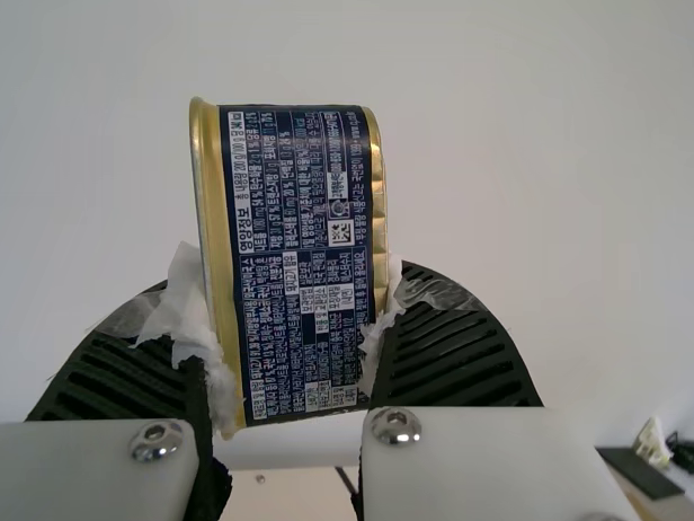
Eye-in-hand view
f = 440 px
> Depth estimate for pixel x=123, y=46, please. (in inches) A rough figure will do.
Around 17 in
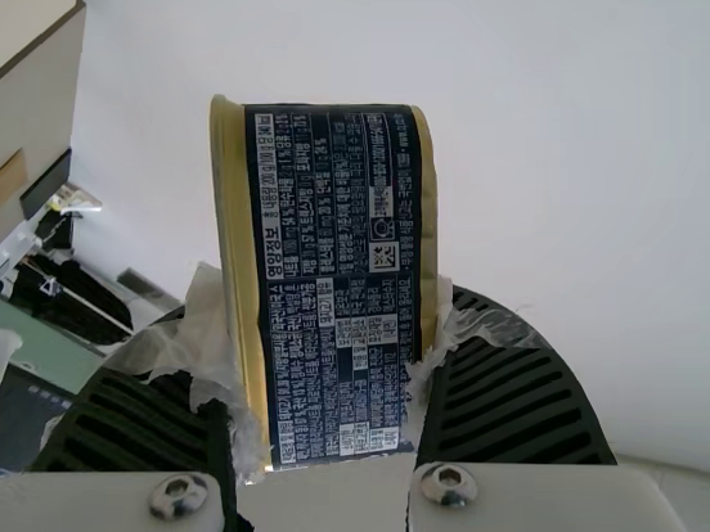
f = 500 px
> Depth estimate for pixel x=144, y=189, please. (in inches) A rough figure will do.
Around 56 in
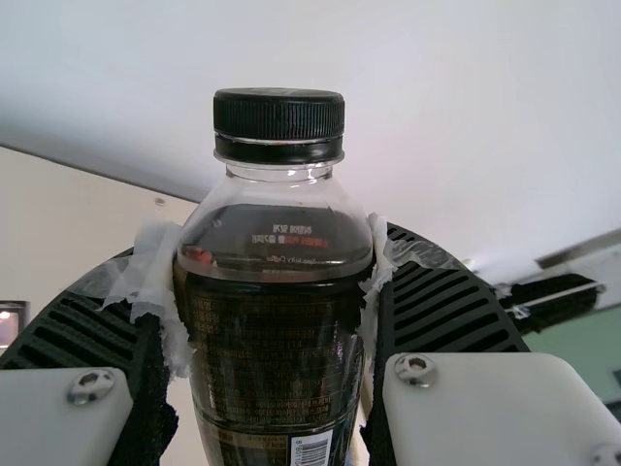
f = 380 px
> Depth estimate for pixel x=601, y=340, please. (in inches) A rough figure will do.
Around 140 in
